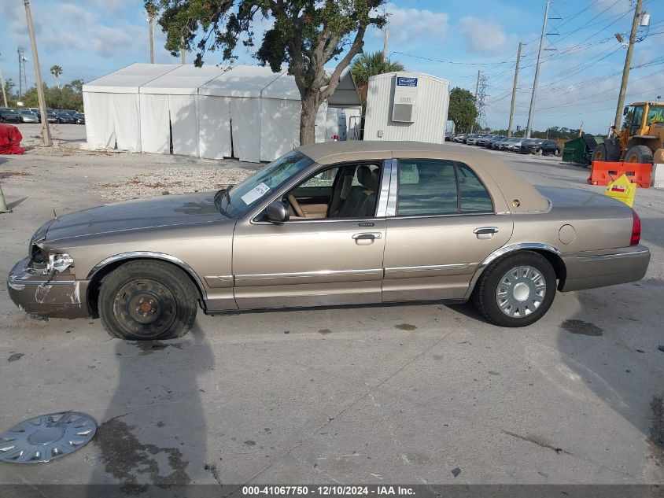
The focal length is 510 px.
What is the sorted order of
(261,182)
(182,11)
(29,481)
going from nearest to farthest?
(29,481) → (261,182) → (182,11)

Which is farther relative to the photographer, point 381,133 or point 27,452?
point 381,133

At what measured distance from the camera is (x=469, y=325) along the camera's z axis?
184 inches

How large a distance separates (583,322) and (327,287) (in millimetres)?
2578

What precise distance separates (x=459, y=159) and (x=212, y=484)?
10.6ft

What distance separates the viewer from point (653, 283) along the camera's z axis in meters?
6.13

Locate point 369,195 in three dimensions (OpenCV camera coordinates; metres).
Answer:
(0.32, -0.46, 4.41)

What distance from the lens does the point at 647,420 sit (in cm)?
330

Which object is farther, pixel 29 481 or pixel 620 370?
pixel 620 370

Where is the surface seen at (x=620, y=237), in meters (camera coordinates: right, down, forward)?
(2.66, -0.11, 4.69)

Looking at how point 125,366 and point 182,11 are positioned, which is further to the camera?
point 182,11

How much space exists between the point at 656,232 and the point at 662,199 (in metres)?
5.73

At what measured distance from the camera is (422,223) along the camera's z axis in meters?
4.25

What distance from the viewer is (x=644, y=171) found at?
16866 millimetres

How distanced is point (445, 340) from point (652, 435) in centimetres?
162

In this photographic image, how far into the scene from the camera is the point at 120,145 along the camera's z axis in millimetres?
22648

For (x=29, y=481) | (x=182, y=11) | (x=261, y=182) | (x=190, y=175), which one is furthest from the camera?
(x=190, y=175)

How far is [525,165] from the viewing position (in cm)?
2652

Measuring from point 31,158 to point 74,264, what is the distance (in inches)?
650

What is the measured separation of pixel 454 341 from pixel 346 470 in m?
1.94

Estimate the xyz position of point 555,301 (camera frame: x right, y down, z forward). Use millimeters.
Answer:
(2385, 561, 5420)

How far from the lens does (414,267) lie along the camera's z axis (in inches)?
167

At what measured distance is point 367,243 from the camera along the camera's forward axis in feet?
13.5
